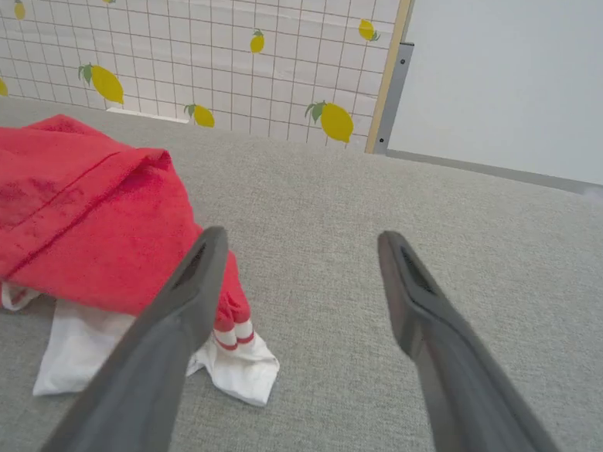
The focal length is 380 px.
The distance between the lens and point (316, 217) is 307 mm.
The straight-line distance between point (92, 53) and point (149, 270) is 936 mm.
From the viewpoint of this photo, point (92, 53) is 892 mm away.
